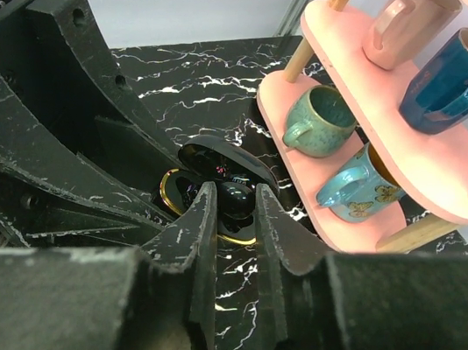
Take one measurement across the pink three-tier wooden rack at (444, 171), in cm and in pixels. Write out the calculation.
Actual span ≈ 38.0 cm
Edge pixels: (310, 2), (437, 237)
Span in pixels = √((437 − 310)² + (237 − 2)²) = 267 px
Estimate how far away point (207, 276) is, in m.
0.089
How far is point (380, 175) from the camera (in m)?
0.439
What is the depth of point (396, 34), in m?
0.434
